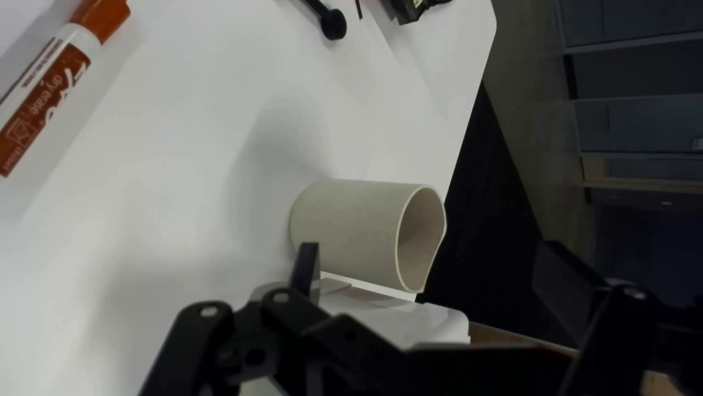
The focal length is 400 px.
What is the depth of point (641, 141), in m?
4.50
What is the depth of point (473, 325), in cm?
185.0
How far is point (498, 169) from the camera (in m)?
2.97
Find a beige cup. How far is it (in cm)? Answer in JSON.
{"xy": [374, 221], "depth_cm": 27.1}
